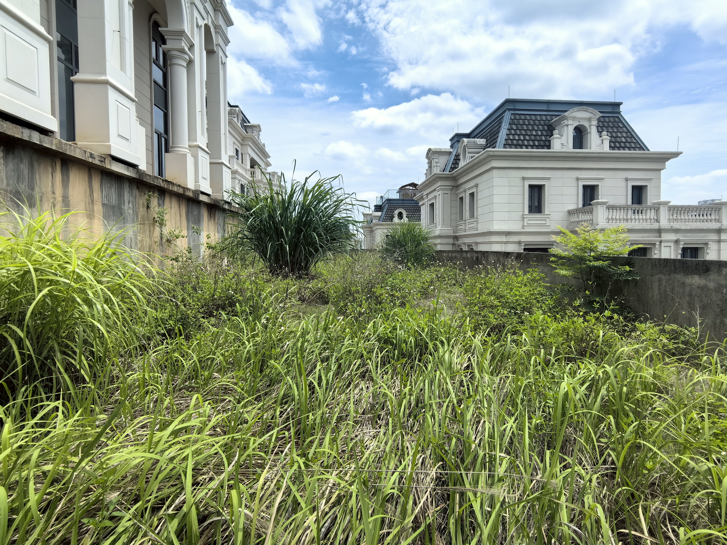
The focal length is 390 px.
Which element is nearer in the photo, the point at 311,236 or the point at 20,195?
the point at 20,195

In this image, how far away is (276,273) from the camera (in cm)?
591

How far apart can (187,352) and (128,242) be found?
125 inches

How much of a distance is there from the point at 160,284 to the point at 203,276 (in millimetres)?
476

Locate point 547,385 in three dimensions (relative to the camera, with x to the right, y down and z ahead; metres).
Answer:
(1.12, 0.68, 2.36)

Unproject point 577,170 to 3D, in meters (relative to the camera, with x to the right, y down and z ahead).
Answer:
(10.14, -4.85, 17.84)

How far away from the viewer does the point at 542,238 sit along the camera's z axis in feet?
59.5

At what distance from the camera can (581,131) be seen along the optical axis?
18.1 meters

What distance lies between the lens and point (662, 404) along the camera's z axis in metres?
2.17

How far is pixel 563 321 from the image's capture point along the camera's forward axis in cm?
384

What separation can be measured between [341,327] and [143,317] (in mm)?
1463

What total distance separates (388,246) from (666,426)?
1564cm

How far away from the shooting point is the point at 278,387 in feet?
8.07

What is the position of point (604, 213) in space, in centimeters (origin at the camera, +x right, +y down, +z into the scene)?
(1008, -248, 1581)

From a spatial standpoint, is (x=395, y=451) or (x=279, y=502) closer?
(x=279, y=502)

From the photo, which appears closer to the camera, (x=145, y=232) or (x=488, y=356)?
(x=488, y=356)

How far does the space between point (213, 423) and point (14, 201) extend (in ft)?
10.0

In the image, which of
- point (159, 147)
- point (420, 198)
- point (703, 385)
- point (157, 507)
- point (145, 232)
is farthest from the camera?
point (420, 198)

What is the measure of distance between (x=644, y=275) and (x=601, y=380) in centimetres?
453

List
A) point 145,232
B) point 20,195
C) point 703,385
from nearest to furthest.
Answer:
point 703,385
point 20,195
point 145,232

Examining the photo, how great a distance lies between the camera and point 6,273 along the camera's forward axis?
1.98 metres

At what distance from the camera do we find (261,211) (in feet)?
19.7

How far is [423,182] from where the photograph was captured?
25.9 metres
